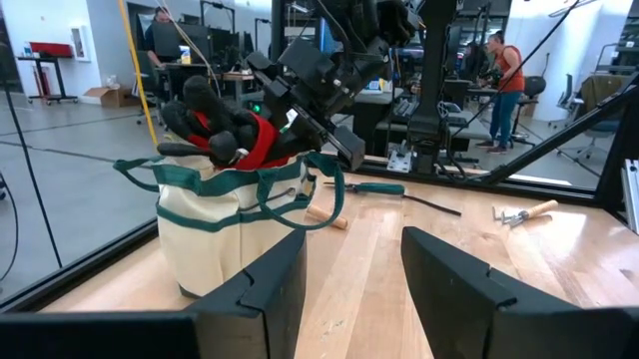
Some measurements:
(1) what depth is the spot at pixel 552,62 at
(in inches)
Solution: roughly 189.8 inches
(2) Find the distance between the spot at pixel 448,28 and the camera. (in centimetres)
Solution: roughly 59.3 centimetres
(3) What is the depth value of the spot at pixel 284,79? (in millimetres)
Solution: roughly 367 millimetres
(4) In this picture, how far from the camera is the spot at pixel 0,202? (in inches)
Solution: roughly 90.5 inches
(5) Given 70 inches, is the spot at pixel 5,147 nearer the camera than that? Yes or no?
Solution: no
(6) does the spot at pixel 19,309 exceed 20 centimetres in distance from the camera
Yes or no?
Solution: yes
